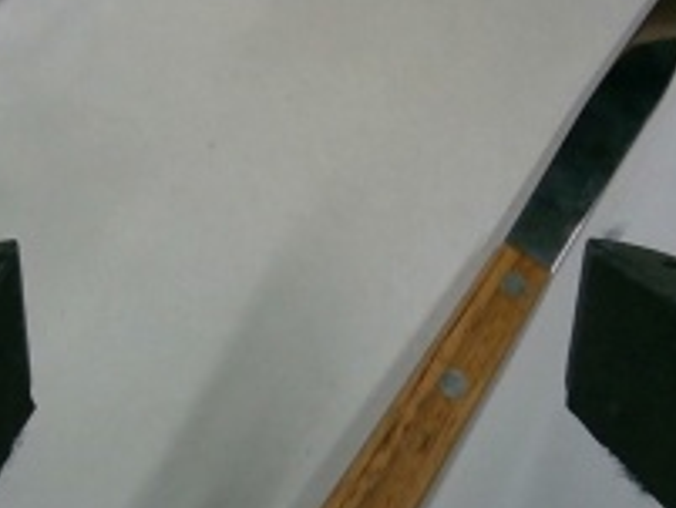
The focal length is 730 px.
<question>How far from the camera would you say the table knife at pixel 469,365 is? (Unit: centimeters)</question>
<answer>Its depth is about 15.9 centimeters.</answer>
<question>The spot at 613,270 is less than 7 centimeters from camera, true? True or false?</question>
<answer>false</answer>
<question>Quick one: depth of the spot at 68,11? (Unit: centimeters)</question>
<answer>It's roughly 19.1 centimeters from the lens.</answer>
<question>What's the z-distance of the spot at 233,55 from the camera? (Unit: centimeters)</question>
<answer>It's roughly 19.2 centimeters from the lens.</answer>
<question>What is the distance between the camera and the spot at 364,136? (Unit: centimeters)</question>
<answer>18.8 centimeters.</answer>
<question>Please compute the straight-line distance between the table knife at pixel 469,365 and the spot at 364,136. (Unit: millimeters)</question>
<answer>About 64 millimeters.</answer>
